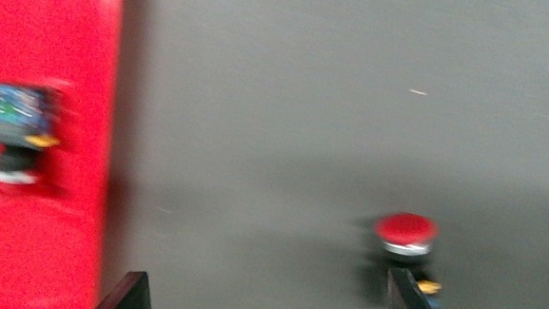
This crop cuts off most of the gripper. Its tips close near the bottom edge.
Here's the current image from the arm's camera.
**Gripper aimed at the red-capped button, within 4.3 centimetres? Format: JSON**
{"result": false}

**Along the viewing direction, how far away is the red-capped button (cm)? Format: JSON**
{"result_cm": 29.4}

